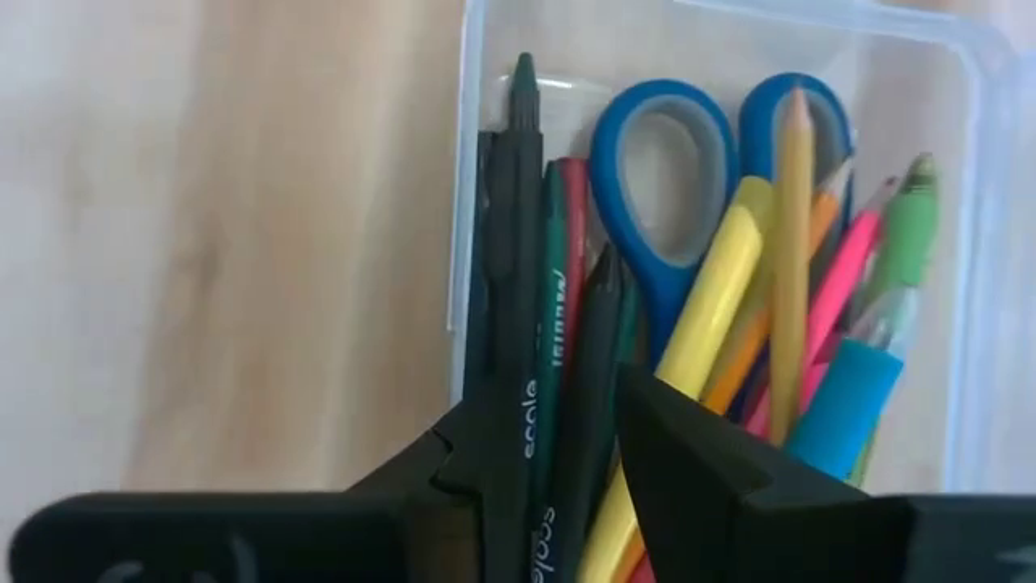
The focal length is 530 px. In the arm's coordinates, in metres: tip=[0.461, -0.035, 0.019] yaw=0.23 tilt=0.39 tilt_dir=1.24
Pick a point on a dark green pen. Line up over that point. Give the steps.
Dark green pen: pixel (554, 268)
Spot straight below the gripper: (554, 373)
Offset right in the picture ~ 0.001 m
Offset up in the picture ~ 0.025 m
Picture right, in the arm's axes = (cos(yaw), sin(yaw)) = (cos(0.23), sin(0.23)) = (0.974, 0.228)
Picture up, in the arm's axes = (-sin(yaw), cos(yaw)) = (-0.228, 0.974)
Move = offset right * picture right + offset up * picture up = 0.001 * (0.974, 0.228) + 0.025 * (-0.228, 0.974) = (-0.005, 0.025) m
Target = tip + move = (0.461, -0.035) + (-0.005, 0.025) = (0.456, -0.010) m
Distance to move = sqrt((-0.005)**2 + 0.025**2) = 0.025 m
Already lined up (within 0.02 m)? 0.025 >= 0.02, so no
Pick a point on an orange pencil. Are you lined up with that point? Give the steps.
Orange pencil: pixel (824, 214)
Spot straight below the gripper: (554, 373)
Offset right in the picture ~ 0.072 m
Offset up in the picture ~ 0.039 m
Picture right, in the arm's axes = (cos(yaw), sin(yaw)) = (cos(0.23), sin(0.23)) = (0.974, 0.228)
Picture up, in the arm's axes = (-sin(yaw), cos(yaw)) = (-0.228, 0.974)
Move = offset right * picture right + offset up * picture up = 0.072 * (0.974, 0.228) + 0.039 * (-0.228, 0.974) = (0.061, 0.054) m
Target = tip + move = (0.461, -0.035) + (0.061, 0.054) = (0.522, 0.019) m
Distance to move = sqrt(0.061**2 + 0.054**2) = 0.081 m
Lined up (within 0.02 m)? 0.081 >= 0.02, so no
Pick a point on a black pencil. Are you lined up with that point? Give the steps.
Black pencil: pixel (591, 342)
Spot straight below the gripper: (554, 373)
Offset right in the picture ~ 0.010 m
Offset up in the picture ~ 0.007 m
Picture right, in the arm's axes = (cos(yaw), sin(yaw)) = (cos(0.23), sin(0.23)) = (0.974, 0.228)
Picture up, in the arm's axes = (-sin(yaw), cos(yaw)) = (-0.228, 0.974)
Move = offset right * picture right + offset up * picture up = 0.010 * (0.974, 0.228) + 0.007 * (-0.228, 0.974) = (0.008, 0.009) m
Target = tip + move = (0.461, -0.035) + (0.008, 0.009) = (0.469, -0.026) m
Distance to move = sqrt(0.008**2 + 0.009**2) = 0.012 m
Lined up (within 0.02 m)? 0.012 < 0.02, so yes
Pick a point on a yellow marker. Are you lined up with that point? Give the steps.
Yellow marker: pixel (713, 308)
Spot straight below the gripper: (554, 373)
Offset right in the picture ~ 0.038 m
Offset up in the picture ~ 0.015 m
Picture right, in the arm's axes = (cos(yaw), sin(yaw)) = (cos(0.23), sin(0.23)) = (0.974, 0.228)
Picture up, in the arm's axes = (-sin(yaw), cos(yaw)) = (-0.228, 0.974)
Move = offset right * picture right + offset up * picture up = 0.038 * (0.974, 0.228) + 0.015 * (-0.228, 0.974) = (0.034, 0.023) m
Target = tip + move = (0.461, -0.035) + (0.034, 0.023) = (0.495, -0.012) m
Distance to move = sqrt(0.034**2 + 0.023**2) = 0.041 m
Lined up (within 0.02 m)? 0.041 >= 0.02, so no
